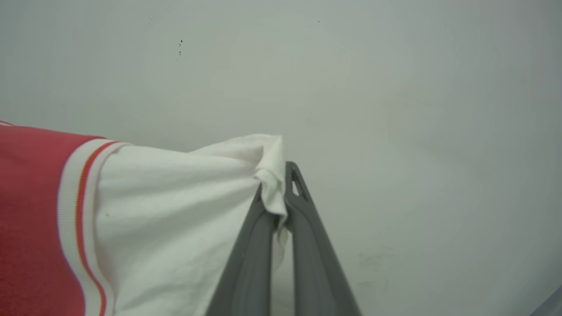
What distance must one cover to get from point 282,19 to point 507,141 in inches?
21.34

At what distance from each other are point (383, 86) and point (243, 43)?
32.9 cm

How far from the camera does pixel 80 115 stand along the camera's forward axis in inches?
22.26

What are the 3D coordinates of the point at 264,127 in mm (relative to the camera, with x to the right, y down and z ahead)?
(-40, -72, 532)

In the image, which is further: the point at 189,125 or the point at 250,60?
the point at 189,125

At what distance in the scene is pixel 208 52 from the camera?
0.488 metres

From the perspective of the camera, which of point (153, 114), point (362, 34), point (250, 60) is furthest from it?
point (153, 114)

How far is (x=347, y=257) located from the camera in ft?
2.054

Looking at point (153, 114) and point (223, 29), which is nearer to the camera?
point (223, 29)

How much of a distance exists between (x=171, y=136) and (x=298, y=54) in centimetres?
37.9

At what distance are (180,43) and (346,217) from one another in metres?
0.605

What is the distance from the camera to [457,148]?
20.13 inches

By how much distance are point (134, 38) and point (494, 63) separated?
2.489 feet

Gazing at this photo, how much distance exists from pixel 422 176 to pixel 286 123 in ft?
1.221

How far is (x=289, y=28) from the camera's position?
45.9 cm

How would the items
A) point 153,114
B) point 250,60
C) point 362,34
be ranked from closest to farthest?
point 362,34 → point 250,60 → point 153,114

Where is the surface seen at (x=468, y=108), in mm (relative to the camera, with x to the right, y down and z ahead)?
(385, -97, 426)

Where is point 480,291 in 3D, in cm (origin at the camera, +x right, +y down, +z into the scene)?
(63.8, 43.2, 64.3)

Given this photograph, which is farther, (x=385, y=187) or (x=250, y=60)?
(x=385, y=187)

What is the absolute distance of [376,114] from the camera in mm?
501

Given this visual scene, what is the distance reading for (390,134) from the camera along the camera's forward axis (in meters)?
0.513

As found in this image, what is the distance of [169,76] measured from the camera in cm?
51.3

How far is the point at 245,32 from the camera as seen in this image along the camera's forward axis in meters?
0.469
